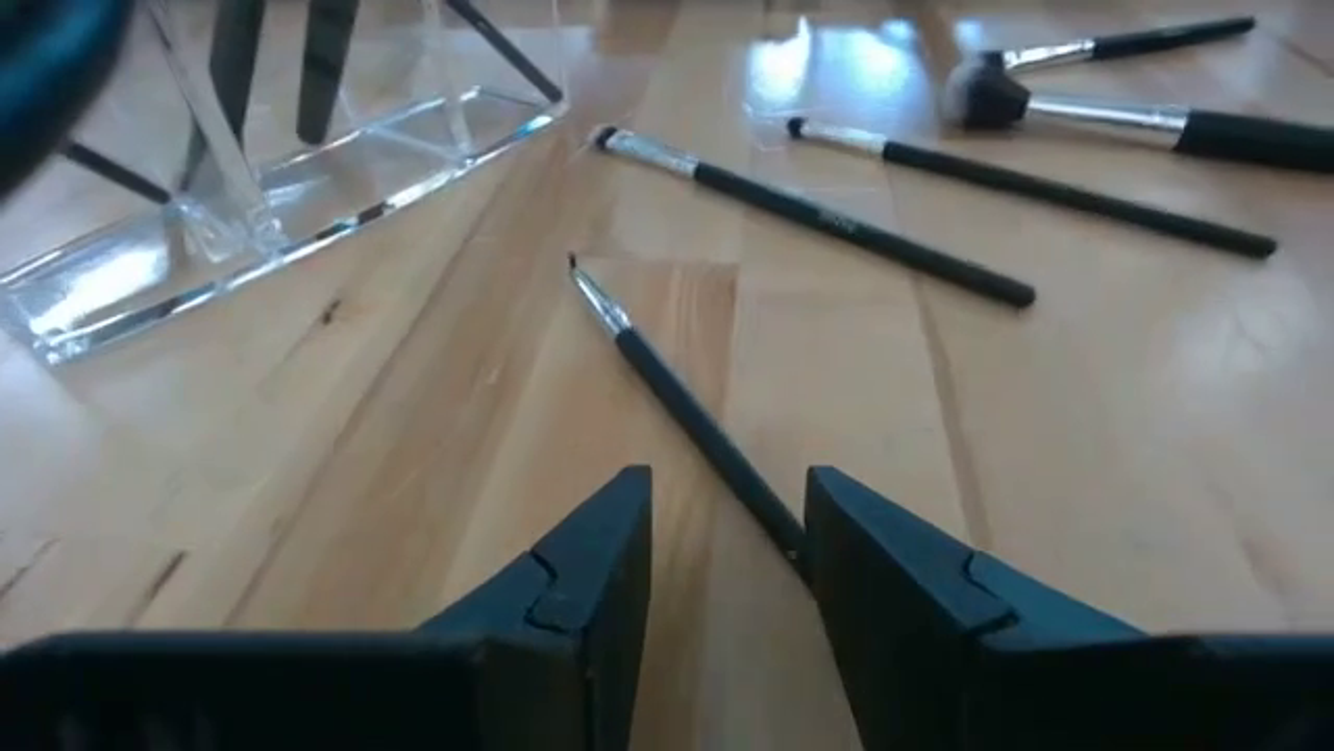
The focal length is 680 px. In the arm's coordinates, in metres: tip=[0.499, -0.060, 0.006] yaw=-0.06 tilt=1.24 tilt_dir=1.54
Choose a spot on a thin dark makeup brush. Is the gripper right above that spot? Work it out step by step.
Thin dark makeup brush: at (688, 418)
Spot straight below the gripper: (735, 541)
Gap right in the picture ≈ -0.008 m
Gap up in the picture ≈ 0.028 m
Picture right, in the arm's axes = (cos(yaw), sin(yaw)) = (cos(-0.06), sin(-0.06)) = (0.998, -0.060)
Picture up, in the arm's axes = (-sin(yaw), cos(yaw)) = (0.060, 0.998)
Move = gap right × picture right + gap up × picture up = -0.008 × (0.998, -0.060) + 0.028 × (0.060, 0.998) = (-0.006, 0.028) m
Target = tip + move = (0.499, -0.060) + (-0.006, 0.028) = (0.493, -0.032) m
Distance to move = √((-0.006)² + 0.028²) = 0.029 m
Lined up (within 0.02 m)? 0.029 ≥ 0.02, so no
